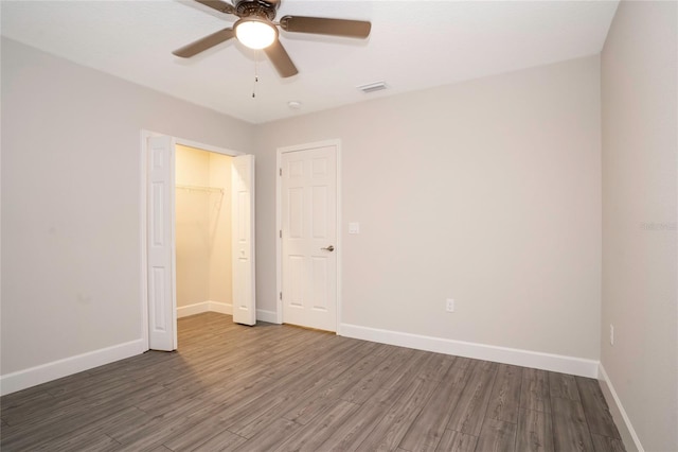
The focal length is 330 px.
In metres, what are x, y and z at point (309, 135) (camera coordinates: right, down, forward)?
(-0.38, -1.18, 4.36)

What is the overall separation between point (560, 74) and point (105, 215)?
4405 millimetres

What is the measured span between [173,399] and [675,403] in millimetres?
2917

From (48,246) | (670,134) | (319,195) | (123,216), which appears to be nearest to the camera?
(670,134)

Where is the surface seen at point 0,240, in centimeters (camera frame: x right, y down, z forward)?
(-260, 11, 257)

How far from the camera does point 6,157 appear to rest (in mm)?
2617

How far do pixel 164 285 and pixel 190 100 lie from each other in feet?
7.05

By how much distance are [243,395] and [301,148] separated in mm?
2969

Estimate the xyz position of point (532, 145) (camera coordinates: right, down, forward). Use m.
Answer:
(1.77, -0.73, 3.07)

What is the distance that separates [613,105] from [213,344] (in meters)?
4.23

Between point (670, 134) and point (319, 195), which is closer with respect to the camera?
point (670, 134)

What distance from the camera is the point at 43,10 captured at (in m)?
2.31

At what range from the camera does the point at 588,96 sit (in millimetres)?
2859

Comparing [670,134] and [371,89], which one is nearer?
[670,134]

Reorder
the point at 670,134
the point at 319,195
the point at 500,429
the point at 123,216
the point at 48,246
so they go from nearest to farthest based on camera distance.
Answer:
the point at 670,134 < the point at 500,429 < the point at 48,246 < the point at 123,216 < the point at 319,195

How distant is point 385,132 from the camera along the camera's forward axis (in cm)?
381

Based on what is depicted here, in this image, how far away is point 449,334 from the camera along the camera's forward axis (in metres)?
3.43

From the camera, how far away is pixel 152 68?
314cm

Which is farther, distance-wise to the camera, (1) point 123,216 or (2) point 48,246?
(1) point 123,216

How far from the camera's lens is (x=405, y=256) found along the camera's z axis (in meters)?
3.69

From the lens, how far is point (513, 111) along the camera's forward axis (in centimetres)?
316

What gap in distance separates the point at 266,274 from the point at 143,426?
8.58 ft

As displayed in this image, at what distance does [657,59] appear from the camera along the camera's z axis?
157cm
